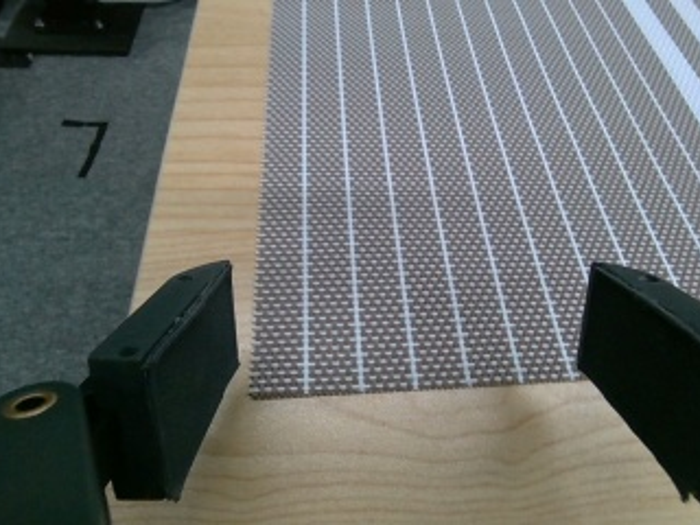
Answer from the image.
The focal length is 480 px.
<question>Say how far the spot at pixel (311, 421) is from the weave at (473, 197). A rough figure will do.</question>
<answer>approx 3 inches</answer>
<question>Let me know the depth of the weave at (473, 197). A rough figure will do.</question>
<answer>Approximately 6 inches.</answer>
<question>In terms of depth, which comes first from the camera: the spot at pixel (147, 130) or the spot at pixel (324, 322)?</question>
<answer>The spot at pixel (324, 322), it seems.</answer>
<question>How far is the spot at pixel (77, 25) from where the picture was taken? A rough figure will do.</question>
<answer>Roughly 48 inches.</answer>
<question>Using depth, how far is the spot at pixel (324, 322) from the spot at pixel (147, 130)? A rough figure will do.</question>
<answer>Estimated: 43 inches.</answer>
<question>Of the spot at pixel (379, 491) and the spot at pixel (217, 219), which lies nearer to the camera?</question>
<answer>Going with the spot at pixel (379, 491).</answer>
<question>Compared with the spot at pixel (64, 204), is the spot at pixel (311, 421) closer to the camera? Reply YES or NO.</question>
<answer>YES</answer>
